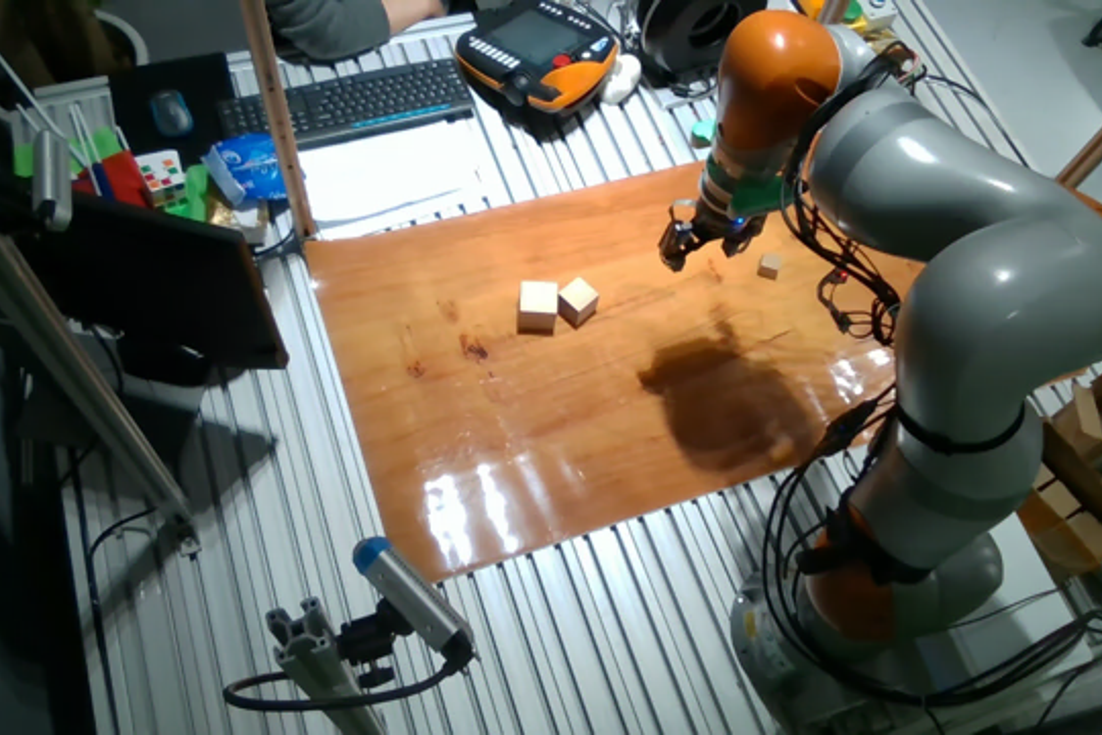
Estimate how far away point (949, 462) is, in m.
0.819
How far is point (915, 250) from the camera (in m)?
0.851
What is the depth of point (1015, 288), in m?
0.695
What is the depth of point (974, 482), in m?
0.825
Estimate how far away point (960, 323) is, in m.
0.706
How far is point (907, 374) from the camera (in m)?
0.773
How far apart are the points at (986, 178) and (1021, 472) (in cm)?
26.0
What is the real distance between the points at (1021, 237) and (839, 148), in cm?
20.1
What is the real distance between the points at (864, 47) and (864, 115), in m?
0.182
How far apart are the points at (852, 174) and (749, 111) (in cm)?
18.6
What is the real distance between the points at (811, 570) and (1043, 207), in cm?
43.3
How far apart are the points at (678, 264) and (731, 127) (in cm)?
29.2
